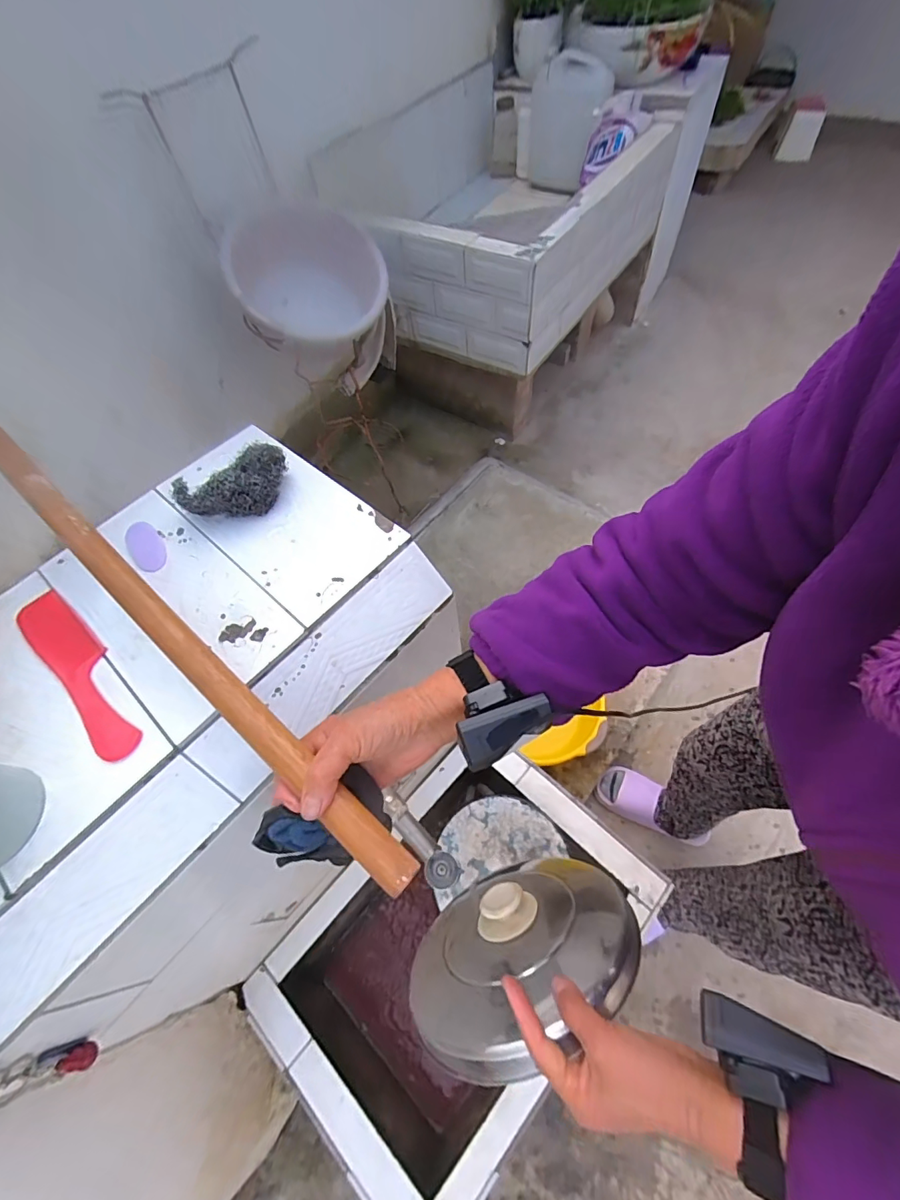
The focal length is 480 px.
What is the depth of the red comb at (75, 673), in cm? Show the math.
Edge pixels: (37, 598), (133, 753)
Physical size: about 16.4 cm
Size in pixels = sqrt((133 - 37)^2 + (753 - 598)^2) = 182 px
Distance = focal length * physical size / size in pixels = 480 * 16.4 / 182 = 43.3 cm
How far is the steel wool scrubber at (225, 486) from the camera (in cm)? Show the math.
Edge pixels: (177, 505), (285, 454)
Physical size: about 12.3 cm
Size in pixels = sqrt((285 - 177)^2 + (505 - 454)^2) = 119 px
Distance = focal length * physical size / size in pixels = 480 * 12.3 / 119 = 49.6 cm
